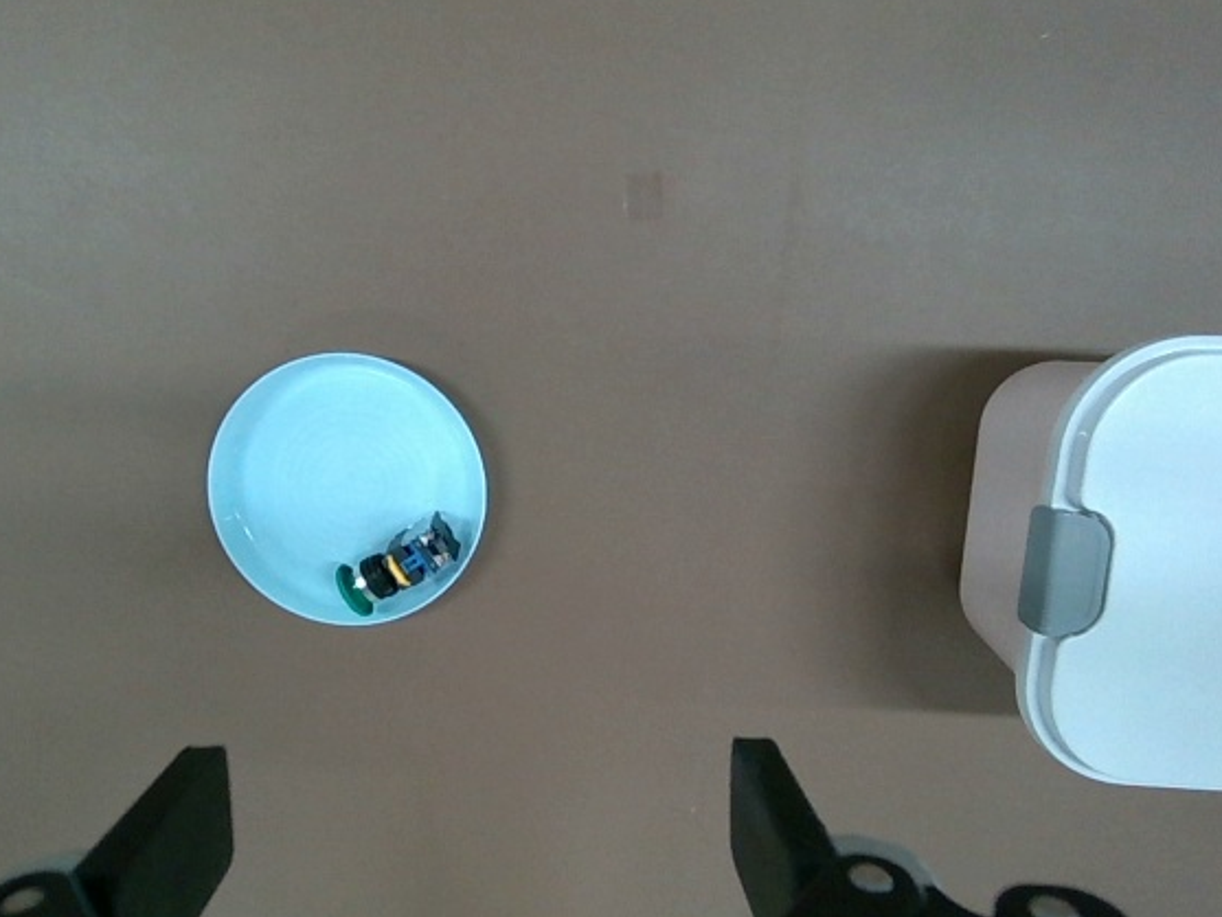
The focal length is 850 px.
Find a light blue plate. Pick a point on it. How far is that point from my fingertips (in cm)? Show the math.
Where the fingertips would meet: pixel (486, 758), depth: about 16.4 cm
Light blue plate: pixel (341, 448), depth: about 57.1 cm
Ahead = object depth - fingertip depth = 57.1 - 16.4 = 40.7 cm
Right of the fingertips: about -12.3 cm
Down from the fingertips: about -5.5 cm
Total distance = sqrt(ahead^2 + right^2 + down^2) = sqrt(40.7^2 + (-12.3)^2 + (-5.5)^2) = 42.9 cm
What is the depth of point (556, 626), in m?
0.590
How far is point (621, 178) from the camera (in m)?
0.538
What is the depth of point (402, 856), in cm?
62.4
